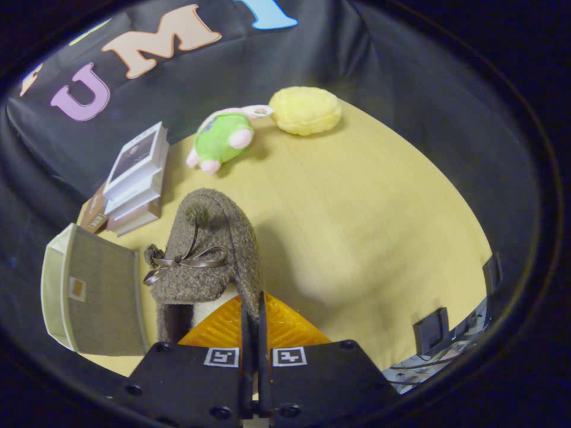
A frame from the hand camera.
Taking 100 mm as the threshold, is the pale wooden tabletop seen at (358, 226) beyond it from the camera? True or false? true
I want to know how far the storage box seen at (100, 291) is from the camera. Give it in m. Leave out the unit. 0.188
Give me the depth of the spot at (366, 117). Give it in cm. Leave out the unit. 45.6
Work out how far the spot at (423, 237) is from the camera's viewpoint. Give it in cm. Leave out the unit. 27.9
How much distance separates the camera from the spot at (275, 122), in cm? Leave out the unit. 41.9
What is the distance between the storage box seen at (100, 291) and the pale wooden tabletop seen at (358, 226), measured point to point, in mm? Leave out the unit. 465
